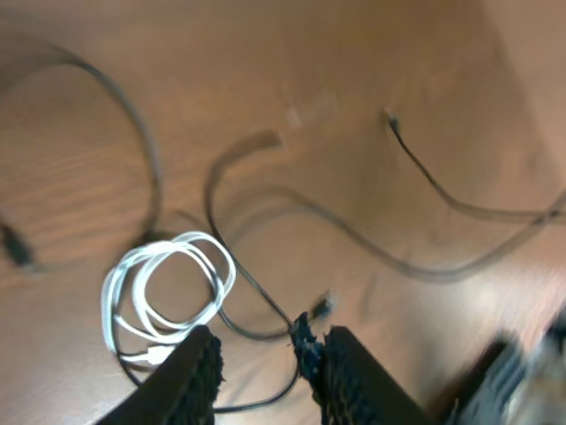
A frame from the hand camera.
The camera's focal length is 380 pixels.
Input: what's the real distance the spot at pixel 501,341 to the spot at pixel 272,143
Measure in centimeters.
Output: ~47.6 centimeters
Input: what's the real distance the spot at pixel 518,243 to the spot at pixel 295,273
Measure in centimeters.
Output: ~45.6 centimeters
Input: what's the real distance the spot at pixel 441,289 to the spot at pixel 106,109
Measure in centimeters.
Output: ~48.9 centimeters
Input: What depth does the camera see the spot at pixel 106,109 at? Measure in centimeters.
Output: Roughly 36.7 centimeters.
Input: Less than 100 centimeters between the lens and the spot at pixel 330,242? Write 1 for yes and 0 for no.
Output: 1
